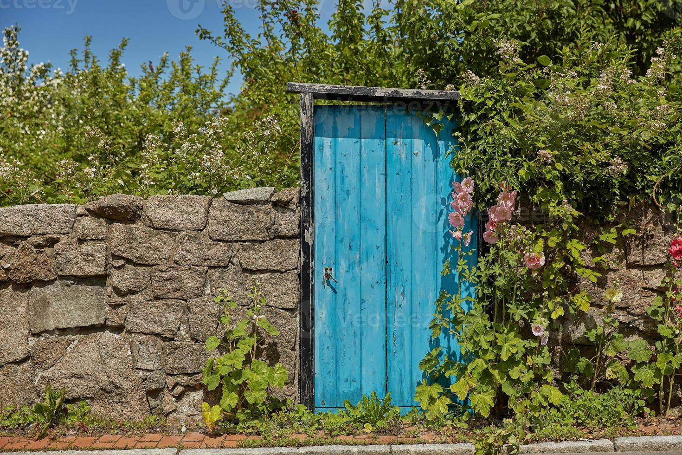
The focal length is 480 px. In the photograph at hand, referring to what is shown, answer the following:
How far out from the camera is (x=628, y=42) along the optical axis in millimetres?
5395

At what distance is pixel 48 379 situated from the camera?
3.73 metres

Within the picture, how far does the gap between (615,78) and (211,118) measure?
186 inches

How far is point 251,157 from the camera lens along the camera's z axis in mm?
4559

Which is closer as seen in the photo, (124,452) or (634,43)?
(124,452)

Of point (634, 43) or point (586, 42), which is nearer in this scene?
point (586, 42)

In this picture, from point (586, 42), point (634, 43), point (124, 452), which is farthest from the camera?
point (634, 43)

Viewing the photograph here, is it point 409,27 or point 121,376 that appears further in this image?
point 409,27

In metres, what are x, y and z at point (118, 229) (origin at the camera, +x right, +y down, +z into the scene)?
(-1.72, 0.02, 3.73)

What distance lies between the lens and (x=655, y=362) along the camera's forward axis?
375 centimetres

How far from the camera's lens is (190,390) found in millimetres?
3738

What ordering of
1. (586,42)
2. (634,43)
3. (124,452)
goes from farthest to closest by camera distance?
(634,43)
(586,42)
(124,452)

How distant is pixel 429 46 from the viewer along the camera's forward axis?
4.78 m

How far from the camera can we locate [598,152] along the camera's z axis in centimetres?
367

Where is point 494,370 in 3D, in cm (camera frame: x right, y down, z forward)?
(112, 104, 352)

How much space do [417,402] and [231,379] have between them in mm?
1455

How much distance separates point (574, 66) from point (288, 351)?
12.0 feet

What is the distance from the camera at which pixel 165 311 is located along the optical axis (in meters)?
3.72

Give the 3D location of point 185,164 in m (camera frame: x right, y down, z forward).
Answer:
(-1.37, -0.56, 4.25)

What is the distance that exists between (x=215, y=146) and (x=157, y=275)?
56.0 inches

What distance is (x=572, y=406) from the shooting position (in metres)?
3.63

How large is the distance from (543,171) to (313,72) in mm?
3410

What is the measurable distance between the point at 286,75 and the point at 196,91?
6.43ft
